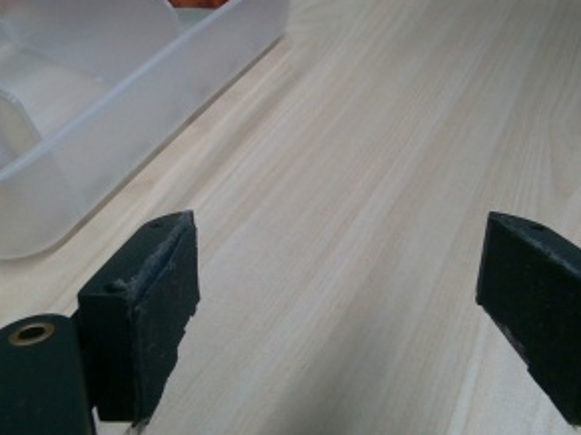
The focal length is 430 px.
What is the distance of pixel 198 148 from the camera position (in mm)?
214

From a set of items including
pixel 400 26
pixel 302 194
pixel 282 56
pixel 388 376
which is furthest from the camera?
pixel 400 26

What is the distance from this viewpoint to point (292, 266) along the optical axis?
176mm

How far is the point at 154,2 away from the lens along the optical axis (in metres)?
0.188

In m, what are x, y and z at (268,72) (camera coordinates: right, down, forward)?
(-0.013, -0.085, 0.253)

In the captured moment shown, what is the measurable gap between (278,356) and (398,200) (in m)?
0.090

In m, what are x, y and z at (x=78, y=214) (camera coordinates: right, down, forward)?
(-0.083, -0.001, 0.172)

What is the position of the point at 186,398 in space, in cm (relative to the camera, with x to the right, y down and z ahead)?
(-3.4, 6.0, 14.5)

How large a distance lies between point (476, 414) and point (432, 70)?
19.5cm

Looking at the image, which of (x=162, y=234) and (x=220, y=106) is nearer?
(x=162, y=234)

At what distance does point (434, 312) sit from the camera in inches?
6.51

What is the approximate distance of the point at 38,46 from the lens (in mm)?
252

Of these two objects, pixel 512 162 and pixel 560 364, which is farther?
pixel 512 162

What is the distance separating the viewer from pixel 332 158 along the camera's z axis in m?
0.213

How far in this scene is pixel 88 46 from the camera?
23.1 cm

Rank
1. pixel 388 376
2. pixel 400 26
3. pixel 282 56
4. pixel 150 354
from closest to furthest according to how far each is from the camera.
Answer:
pixel 150 354 < pixel 388 376 < pixel 282 56 < pixel 400 26

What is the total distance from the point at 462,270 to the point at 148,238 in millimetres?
136

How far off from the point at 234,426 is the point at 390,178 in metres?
0.127

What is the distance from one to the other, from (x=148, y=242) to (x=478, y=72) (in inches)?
9.67

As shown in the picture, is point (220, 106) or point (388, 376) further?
point (220, 106)

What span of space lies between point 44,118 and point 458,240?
0.211 metres

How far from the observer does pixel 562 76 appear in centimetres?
26.1

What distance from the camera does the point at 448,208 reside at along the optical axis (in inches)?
7.71
